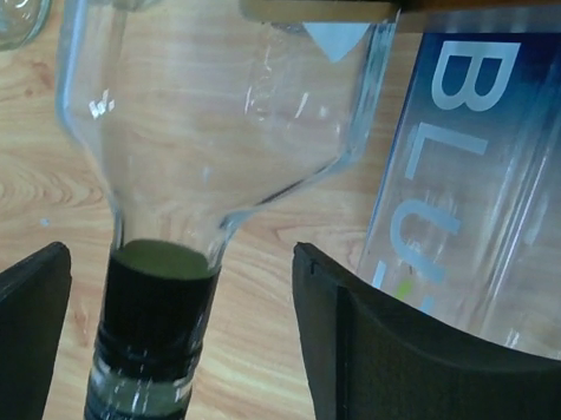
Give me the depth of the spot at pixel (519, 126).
The depth is 14.0 cm.
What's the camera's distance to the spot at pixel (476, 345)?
I'd say 8.4 cm.
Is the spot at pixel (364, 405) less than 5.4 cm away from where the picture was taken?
no
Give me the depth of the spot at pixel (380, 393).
It's about 8.1 cm away.
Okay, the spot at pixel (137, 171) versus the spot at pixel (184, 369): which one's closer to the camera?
The spot at pixel (137, 171) is closer.
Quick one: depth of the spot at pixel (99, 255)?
About 33.6 cm.
